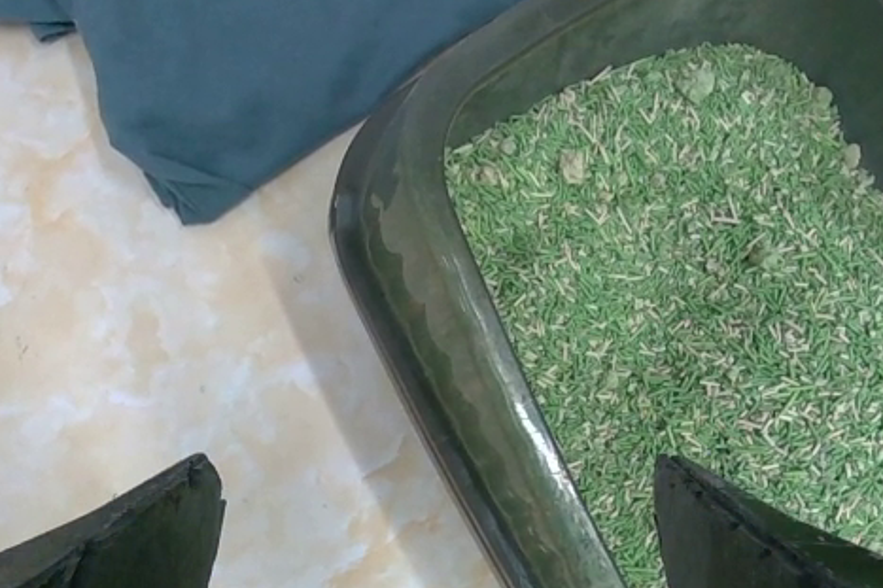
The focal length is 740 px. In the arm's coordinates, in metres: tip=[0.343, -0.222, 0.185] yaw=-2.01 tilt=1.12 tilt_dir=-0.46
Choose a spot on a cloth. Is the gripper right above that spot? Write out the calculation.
Cloth: pixel (241, 44)
Where the gripper would land: (428, 524)
Error right in the image: about -0.081 m
Error up in the image: about 0.201 m
Image right, in the arm's axes = (cos(yaw), sin(yaw)) = (cos(-2.01), sin(-2.01)) = (-0.425, -0.905)
Image up, in the arm's axes = (-sin(yaw), cos(yaw)) = (0.905, -0.425)
Move = error right * image right + error up * image up = -0.081 * (-0.425, -0.905) + 0.201 * (0.905, -0.425) = (0.216, -0.012) m
Goal = tip + move = (0.343, -0.222) + (0.216, -0.012) = (0.559, -0.234) m
Length of the move = sqrt(0.216^2 + (-0.012)^2) = 0.216 m
Lined up (within 0.02 m)? 0.216 >= 0.02, so no
